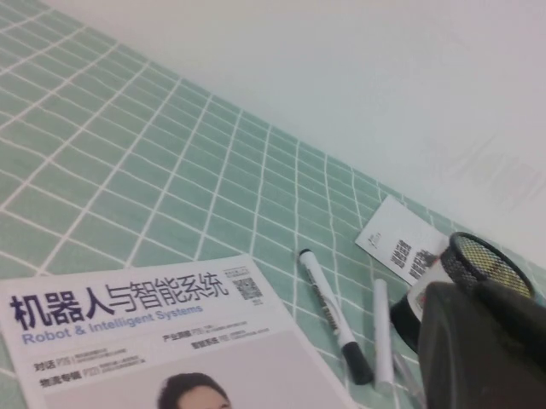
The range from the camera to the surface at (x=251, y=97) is 74.6 cm.
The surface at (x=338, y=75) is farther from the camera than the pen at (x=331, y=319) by 26.9 cm.
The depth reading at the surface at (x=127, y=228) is 42.2 cm.
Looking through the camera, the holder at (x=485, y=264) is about 49.3 cm away.
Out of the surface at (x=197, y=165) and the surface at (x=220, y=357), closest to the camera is the surface at (x=220, y=357).
